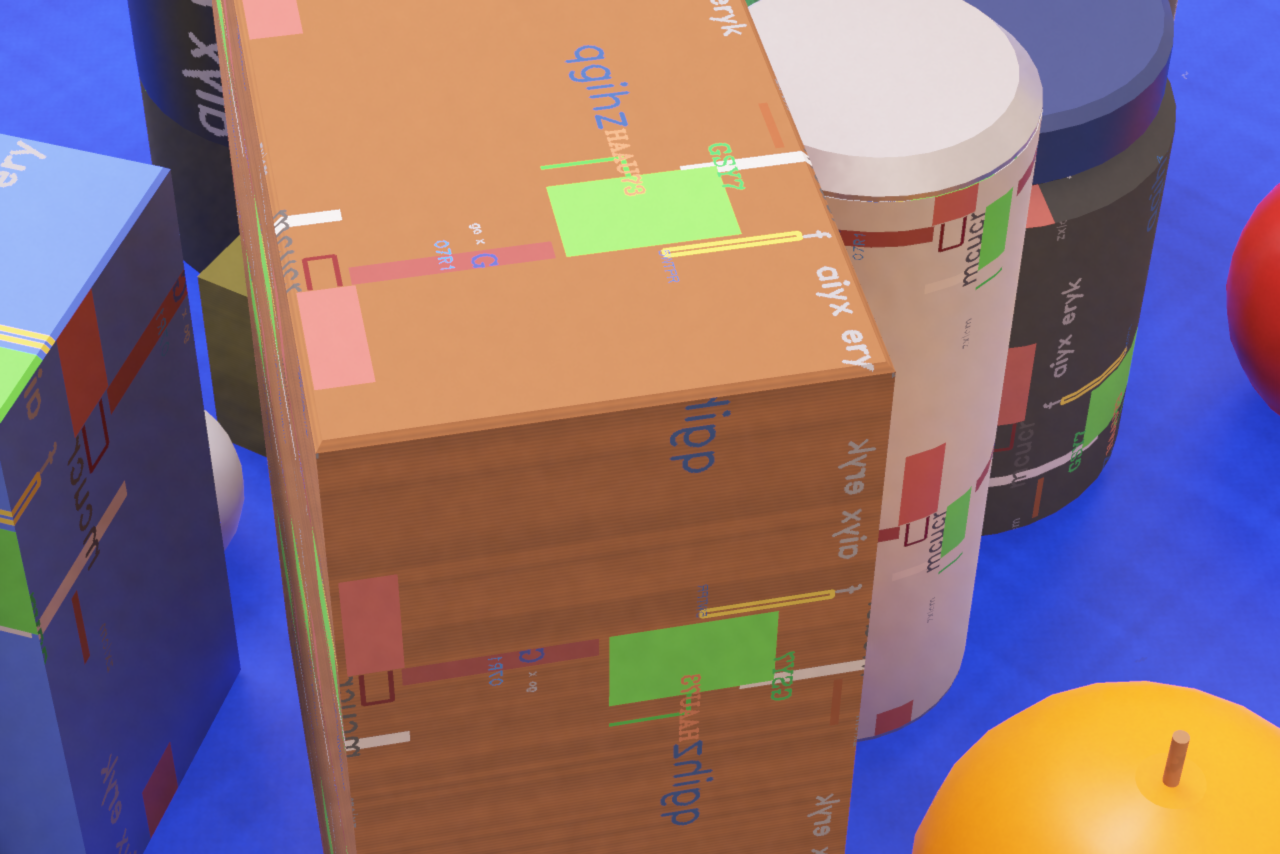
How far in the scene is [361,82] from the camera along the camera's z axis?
11.56 inches

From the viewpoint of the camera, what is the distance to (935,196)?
397 mm

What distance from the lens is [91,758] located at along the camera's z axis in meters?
0.436

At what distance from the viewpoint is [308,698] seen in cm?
41.8

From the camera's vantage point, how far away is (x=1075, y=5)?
47.6 cm

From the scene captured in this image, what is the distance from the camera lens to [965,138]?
39.9 centimetres

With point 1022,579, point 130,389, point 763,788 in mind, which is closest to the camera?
point 763,788

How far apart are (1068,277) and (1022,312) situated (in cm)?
1.0

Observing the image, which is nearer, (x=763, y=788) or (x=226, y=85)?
(x=763, y=788)

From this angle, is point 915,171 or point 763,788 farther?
point 915,171

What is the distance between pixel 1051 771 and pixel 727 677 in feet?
0.418

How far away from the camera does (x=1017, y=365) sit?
48.7 centimetres

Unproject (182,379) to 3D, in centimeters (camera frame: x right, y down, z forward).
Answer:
(-7.4, -0.8, 44.0)

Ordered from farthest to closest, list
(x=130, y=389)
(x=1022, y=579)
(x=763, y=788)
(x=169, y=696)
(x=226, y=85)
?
1. (x=1022, y=579)
2. (x=169, y=696)
3. (x=130, y=389)
4. (x=226, y=85)
5. (x=763, y=788)

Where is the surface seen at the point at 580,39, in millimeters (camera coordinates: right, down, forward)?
(-7, -43, 300)

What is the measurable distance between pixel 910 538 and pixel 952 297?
0.172ft

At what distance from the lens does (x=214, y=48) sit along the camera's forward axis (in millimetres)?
527

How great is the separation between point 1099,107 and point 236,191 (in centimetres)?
14.5

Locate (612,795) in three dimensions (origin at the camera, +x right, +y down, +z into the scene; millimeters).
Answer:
(-3, 41, 301)

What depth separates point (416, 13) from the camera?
11.91 inches

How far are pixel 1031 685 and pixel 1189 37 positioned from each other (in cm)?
20.7

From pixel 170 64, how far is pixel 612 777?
279 mm

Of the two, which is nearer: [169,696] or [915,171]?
[915,171]
